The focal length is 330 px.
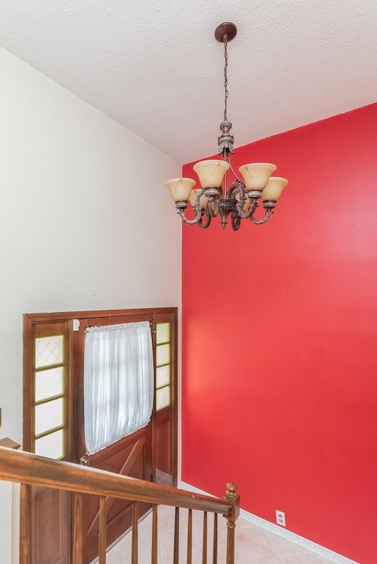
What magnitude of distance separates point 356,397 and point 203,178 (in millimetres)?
2093

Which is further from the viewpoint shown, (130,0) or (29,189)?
(29,189)

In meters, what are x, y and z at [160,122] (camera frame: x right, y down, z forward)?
(-0.23, -1.34, 2.85)

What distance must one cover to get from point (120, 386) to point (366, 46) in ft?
9.51

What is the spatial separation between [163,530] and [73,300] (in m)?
2.31

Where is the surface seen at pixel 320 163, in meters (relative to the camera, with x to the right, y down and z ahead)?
(1.11, -0.99, 2.78)

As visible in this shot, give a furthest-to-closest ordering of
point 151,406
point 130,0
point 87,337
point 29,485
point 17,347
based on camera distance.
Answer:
1. point 151,406
2. point 87,337
3. point 17,347
4. point 130,0
5. point 29,485

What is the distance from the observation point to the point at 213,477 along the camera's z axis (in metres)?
3.29

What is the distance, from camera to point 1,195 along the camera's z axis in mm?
2000

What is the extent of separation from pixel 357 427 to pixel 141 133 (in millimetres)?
3079

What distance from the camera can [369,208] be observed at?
251 cm

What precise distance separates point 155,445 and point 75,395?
4.05 ft

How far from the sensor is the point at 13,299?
204 centimetres

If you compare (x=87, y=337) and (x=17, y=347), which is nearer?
(x=17, y=347)

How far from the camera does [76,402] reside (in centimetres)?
244

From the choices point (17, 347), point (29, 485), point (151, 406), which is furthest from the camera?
point (151, 406)

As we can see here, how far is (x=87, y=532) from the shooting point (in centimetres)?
249

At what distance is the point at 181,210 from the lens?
1.70 m

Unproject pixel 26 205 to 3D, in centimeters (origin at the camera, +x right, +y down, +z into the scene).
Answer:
(-104, -49, 215)

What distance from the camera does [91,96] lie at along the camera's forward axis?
99.0 inches

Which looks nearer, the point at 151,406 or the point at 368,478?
the point at 368,478

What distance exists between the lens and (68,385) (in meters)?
2.39

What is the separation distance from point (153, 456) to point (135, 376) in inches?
36.7
